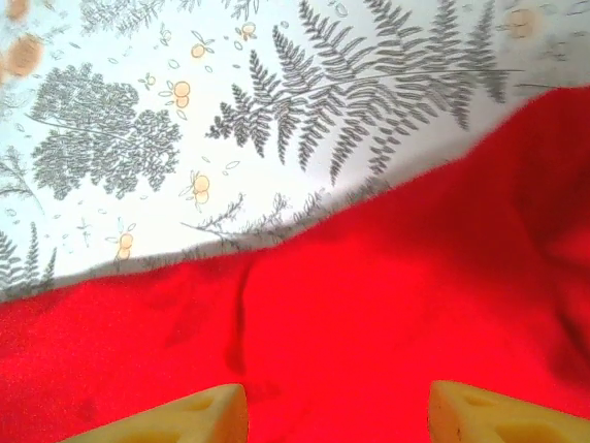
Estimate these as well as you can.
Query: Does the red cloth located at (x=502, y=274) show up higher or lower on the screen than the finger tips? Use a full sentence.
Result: In the photo, the red cloth located at (x=502, y=274) appears higher than the finger tips.
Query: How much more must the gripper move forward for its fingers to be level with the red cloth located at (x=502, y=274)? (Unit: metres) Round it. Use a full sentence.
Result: To be level with the red cloth located at (x=502, y=274), the gripper must still advance 0.07 metres.
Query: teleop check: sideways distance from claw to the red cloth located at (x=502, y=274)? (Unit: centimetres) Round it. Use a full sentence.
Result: The left/right gap between the gripper fingers and the red cloth located at (x=502, y=274) measures 7 centimetres right.
